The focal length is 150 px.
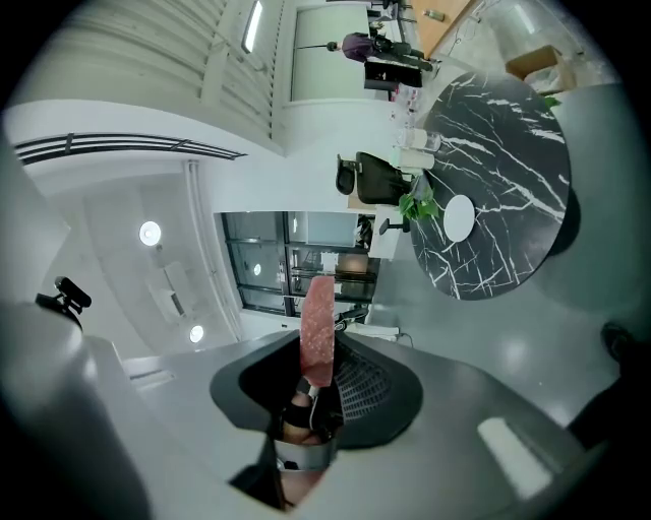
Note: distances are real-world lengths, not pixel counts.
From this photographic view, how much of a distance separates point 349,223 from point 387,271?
4.649 feet

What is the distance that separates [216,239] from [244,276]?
1.576m

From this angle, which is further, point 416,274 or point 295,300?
point 295,300

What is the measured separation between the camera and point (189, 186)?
2831mm

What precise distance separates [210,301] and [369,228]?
5383mm

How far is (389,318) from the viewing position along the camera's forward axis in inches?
113.59

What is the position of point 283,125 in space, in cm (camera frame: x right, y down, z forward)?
(-82.5, -277.3, 248.5)

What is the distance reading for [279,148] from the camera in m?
2.523

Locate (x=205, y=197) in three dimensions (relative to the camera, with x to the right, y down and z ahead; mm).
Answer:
(-3152, -1696, 3354)

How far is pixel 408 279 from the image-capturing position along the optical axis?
2.202m

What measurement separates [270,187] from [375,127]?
2509 millimetres

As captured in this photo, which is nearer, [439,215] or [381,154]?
[439,215]

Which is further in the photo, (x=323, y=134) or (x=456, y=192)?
(x=323, y=134)

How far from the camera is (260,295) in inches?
199.16

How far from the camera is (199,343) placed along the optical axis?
3792 mm

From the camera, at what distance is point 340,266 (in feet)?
13.512

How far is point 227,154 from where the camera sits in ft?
8.418

